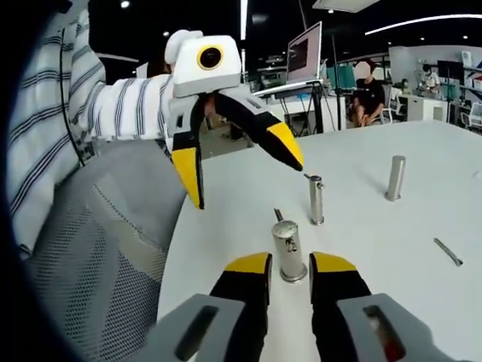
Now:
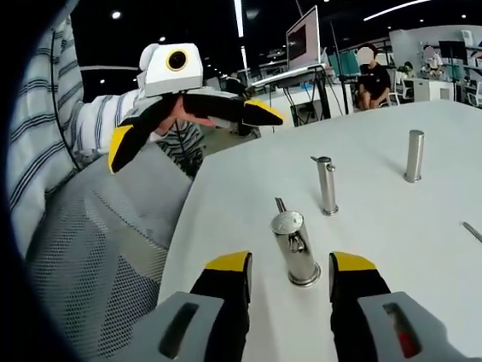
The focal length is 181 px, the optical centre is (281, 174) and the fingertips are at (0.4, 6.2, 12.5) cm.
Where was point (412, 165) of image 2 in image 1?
[393, 186]
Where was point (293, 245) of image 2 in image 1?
[289, 246]
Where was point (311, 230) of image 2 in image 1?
[300, 237]
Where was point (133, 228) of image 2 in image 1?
[131, 225]
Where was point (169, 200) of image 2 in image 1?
[166, 200]
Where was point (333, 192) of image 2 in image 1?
[320, 206]
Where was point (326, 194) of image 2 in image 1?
[315, 207]
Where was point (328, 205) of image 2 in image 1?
[315, 216]
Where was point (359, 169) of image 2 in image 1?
[345, 186]
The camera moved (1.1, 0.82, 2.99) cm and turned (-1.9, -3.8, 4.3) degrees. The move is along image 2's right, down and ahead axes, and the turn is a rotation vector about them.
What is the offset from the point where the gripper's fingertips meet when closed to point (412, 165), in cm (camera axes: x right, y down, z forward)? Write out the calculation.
In image 1: (393, 186)
Lens distortion: too large to triangulate
Depth ≈ 18.0 cm
Right of the camera ≈ 16.1 cm
Down from the camera ≈ -1.1 cm
From the fingertips = (right, down, depth) - fingertips = (16.1, -1.1, 18.0) - (0.4, 6.2, 12.5) = (15.7, -7.3, 5.5) cm
Between the fingers? no
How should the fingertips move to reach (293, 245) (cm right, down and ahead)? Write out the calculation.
In image 1: (289, 246)
Lens distortion: small
Corrected for the turn = (289, 246) rotated by (1.9, 3.8, -4.3) degrees = (306, 238)
Disparity in x = 306 - 293 = 13 px
Pixels from centre = 306 - 281 = 25 px
Depth = (focal length · move right - pixels from centre · move ahead) / disparity = (181 · 1.1 - 25 · 2.99) / 13 = (199.1 - 74.75) / 13 = 124.35 / 13 = 9.6 cm
Right of the camera ≈ 0.7 cm
Down from the camera ≈ 3.9 cm
From the fingertips = (right, down, depth) - fingertips = (0.7, 3.9, 9.6) - (0.4, 6.2, 12.5) = (0.3, -2.3, -2.9) cm
Between the fingers? no
